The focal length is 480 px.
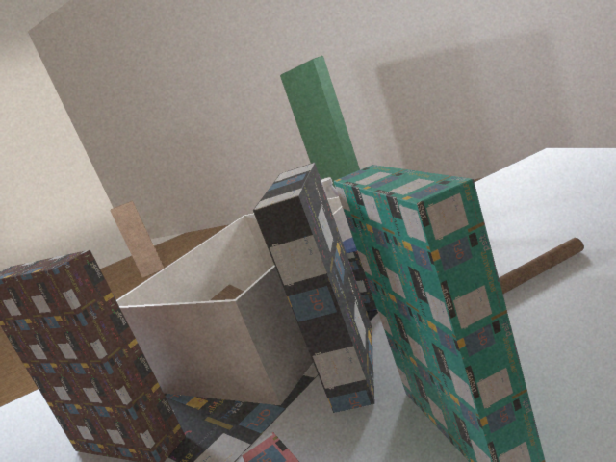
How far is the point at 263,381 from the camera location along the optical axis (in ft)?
2.210

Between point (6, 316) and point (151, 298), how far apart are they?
0.249 m

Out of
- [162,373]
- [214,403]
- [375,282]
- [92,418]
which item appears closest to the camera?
[375,282]

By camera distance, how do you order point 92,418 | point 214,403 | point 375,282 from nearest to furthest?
point 375,282 < point 92,418 < point 214,403

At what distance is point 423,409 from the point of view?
1.854ft

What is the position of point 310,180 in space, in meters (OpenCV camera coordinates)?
(0.003, -0.066, 0.631)

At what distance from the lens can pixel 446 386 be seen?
45.6 cm

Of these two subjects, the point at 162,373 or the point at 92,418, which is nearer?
the point at 92,418

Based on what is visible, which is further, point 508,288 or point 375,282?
point 508,288

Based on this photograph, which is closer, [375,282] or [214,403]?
[375,282]

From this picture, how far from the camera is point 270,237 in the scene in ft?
1.808

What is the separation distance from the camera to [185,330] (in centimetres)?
71.4

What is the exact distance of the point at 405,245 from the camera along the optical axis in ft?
1.338

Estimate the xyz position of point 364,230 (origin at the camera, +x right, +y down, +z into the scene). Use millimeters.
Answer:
(58, -1, 498)

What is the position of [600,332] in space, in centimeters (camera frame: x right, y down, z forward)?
(36.0, 12.5, 59.4)

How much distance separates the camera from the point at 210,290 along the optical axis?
99.1cm

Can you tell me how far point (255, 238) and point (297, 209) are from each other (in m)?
0.593

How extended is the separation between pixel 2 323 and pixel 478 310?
2.099 ft

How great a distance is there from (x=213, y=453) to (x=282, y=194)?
35.3 cm

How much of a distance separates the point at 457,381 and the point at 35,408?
2.860 ft

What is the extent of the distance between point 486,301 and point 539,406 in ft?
0.702

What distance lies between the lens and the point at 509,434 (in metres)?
0.422

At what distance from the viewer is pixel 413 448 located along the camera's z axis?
0.526 m
